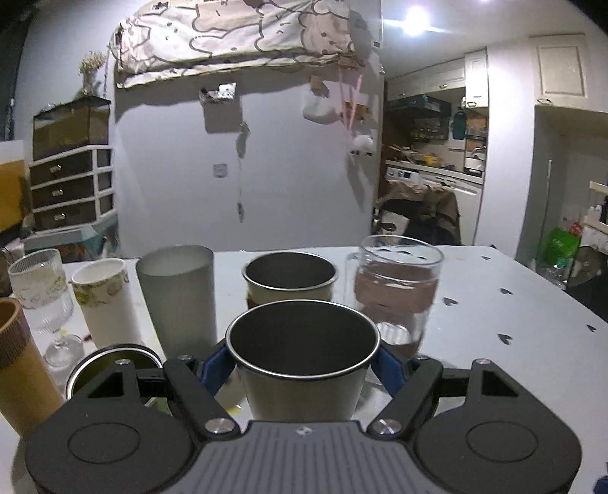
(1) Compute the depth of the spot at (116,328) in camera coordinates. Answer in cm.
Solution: 24.1 centimetres
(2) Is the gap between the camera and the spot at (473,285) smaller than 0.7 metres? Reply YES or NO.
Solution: YES
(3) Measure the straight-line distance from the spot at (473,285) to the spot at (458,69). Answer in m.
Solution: 2.348 metres
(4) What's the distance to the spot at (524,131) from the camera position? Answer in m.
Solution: 1.180 metres
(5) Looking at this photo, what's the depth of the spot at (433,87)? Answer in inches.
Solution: 80.8 inches
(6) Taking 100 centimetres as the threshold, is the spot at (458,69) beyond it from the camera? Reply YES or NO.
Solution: YES
